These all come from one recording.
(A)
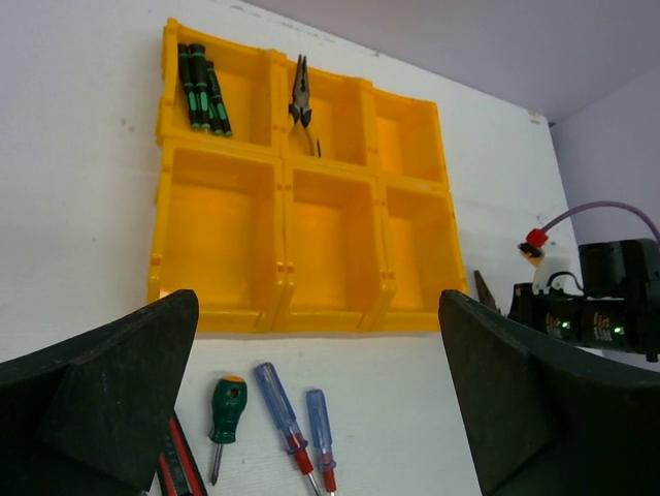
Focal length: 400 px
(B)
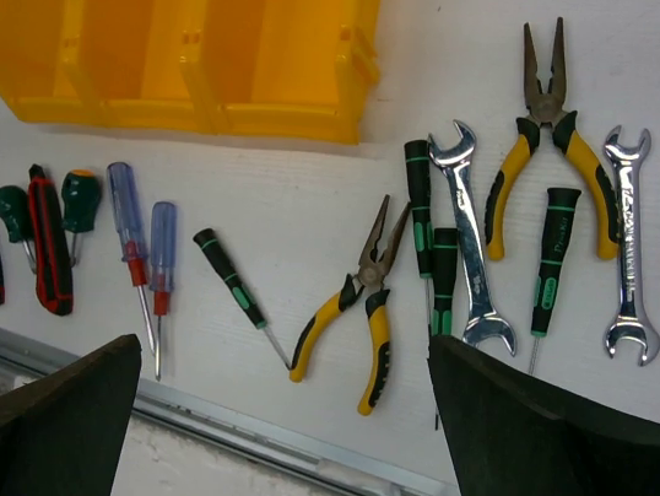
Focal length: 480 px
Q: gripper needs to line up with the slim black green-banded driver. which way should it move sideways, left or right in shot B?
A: Right
